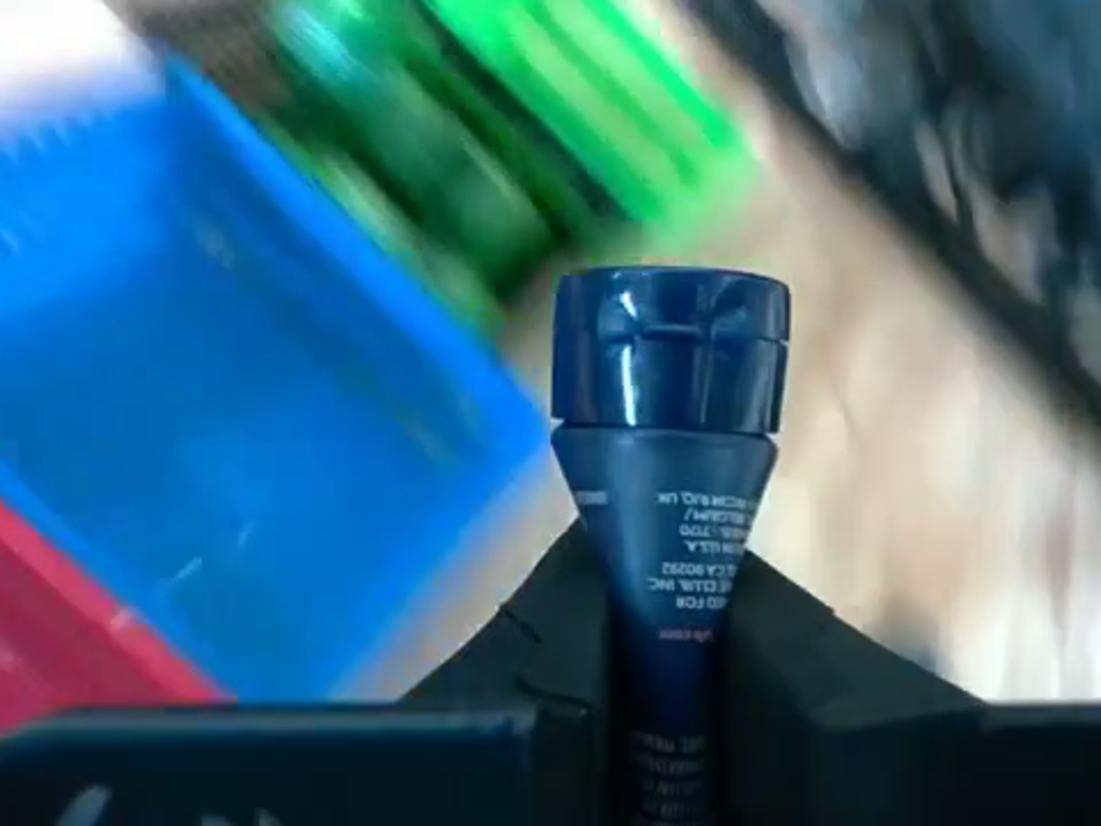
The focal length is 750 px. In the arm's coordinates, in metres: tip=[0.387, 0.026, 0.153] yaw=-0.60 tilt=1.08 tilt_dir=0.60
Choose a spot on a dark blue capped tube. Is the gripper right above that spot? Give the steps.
Dark blue capped tube: at (666, 460)
Where the gripper would land: (330, 728)
Error right in the picture ≈ -0.020 m, ignoring height (the point only appears right of the landing spot because of the viewpoint)
Error up in the picture ≈ -0.006 m, ignoring height (the point only appears above the landing spot because of the viewpoint)
Picture right, in the arm's axes = (cos(yaw), sin(yaw)) = (cos(-0.60), sin(-0.60)) = (0.825, -0.565)
Picture up, in the arm's axes = (-sin(yaw), cos(yaw)) = (0.565, 0.825)
Move = error right × picture right + error up × picture up = -0.020 × (0.825, -0.565) + (-0.006) × (0.565, 0.825) = (-0.020, 0.006) m
Target = tip + move = (0.387, 0.026) + (-0.020, 0.006) = (0.367, 0.032) m
Distance to move = √((-0.020)² + 0.006²) = 0.021 m
Lined up (within 0.02 m)? 0.021 ≥ 0.02, so no
